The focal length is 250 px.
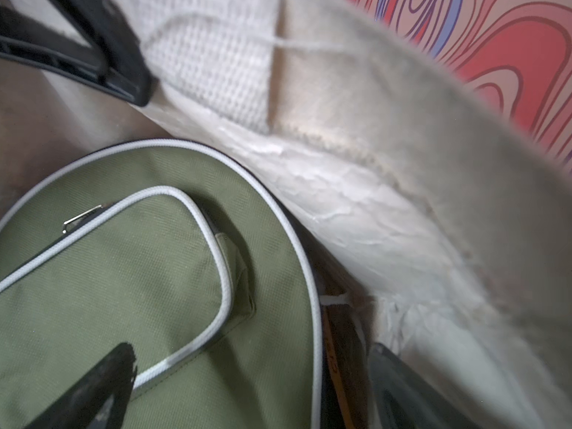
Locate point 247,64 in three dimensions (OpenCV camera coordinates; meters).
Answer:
(-0.010, -0.037, 0.065)

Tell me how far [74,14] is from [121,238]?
0.343ft

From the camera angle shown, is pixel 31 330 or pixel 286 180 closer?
pixel 286 180

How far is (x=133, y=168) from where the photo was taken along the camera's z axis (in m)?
0.14

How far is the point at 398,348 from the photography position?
0.380 feet

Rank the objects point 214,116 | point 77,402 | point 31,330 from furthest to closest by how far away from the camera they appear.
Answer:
1. point 31,330
2. point 214,116
3. point 77,402

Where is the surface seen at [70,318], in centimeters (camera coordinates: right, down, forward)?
(-12.6, 5.7, 12.7)

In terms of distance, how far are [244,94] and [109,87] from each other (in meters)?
0.05

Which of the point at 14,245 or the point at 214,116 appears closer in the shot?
the point at 214,116

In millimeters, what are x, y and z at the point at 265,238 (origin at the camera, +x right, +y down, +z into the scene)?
(-13, 13, 144)

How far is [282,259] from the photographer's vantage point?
0.14m

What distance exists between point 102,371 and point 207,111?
0.08 metres

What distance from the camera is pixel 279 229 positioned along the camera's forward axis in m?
0.14

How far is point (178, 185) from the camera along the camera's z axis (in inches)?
5.69

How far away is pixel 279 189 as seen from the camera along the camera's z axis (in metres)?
0.10

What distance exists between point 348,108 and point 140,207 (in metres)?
0.13

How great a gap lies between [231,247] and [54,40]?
10.8 cm

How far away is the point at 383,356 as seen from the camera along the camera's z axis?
0.10 meters

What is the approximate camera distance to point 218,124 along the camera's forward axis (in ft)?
0.28

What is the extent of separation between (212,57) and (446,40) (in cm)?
47.4

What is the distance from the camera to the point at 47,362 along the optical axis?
0.12 m

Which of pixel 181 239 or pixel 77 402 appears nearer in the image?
pixel 77 402

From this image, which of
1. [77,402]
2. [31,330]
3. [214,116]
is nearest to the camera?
[77,402]
